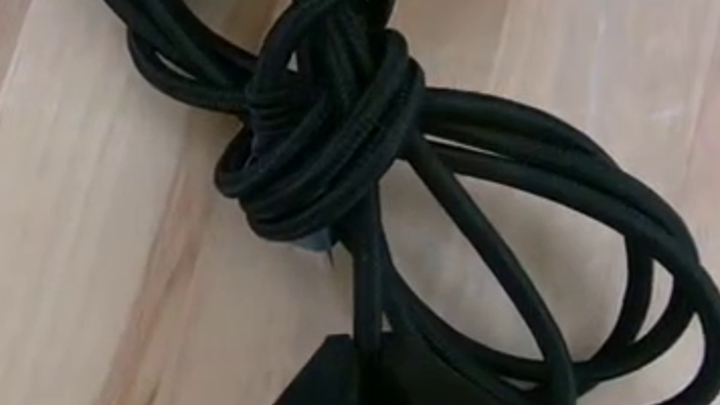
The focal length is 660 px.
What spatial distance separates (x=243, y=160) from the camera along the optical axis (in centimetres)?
11.3

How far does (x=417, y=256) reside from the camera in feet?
0.433

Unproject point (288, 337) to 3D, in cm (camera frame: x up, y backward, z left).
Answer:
(-2.6, -12.6, 1.4)

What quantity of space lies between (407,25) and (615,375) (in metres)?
0.080

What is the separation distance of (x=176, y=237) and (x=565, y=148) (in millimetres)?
72

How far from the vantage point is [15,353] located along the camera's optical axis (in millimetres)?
117

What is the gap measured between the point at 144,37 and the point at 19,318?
0.058m

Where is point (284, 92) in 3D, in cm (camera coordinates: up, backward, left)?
(1.7, -10.1, 1.2)

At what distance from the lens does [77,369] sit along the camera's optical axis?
0.388 ft

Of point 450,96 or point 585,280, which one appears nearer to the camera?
point 450,96

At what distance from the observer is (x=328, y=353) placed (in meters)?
0.095

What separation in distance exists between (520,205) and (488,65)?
3.0 cm

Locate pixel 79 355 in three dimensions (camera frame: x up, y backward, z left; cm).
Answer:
(-2.9, -11.9, 5.4)

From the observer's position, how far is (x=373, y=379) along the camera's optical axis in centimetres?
9.1

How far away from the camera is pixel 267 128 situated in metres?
0.103

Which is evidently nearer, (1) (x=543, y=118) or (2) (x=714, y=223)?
(1) (x=543, y=118)

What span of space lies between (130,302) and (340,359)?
5.1 centimetres

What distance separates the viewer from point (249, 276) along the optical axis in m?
0.126

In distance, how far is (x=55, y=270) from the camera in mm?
120

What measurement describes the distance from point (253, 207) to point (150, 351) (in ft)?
0.135
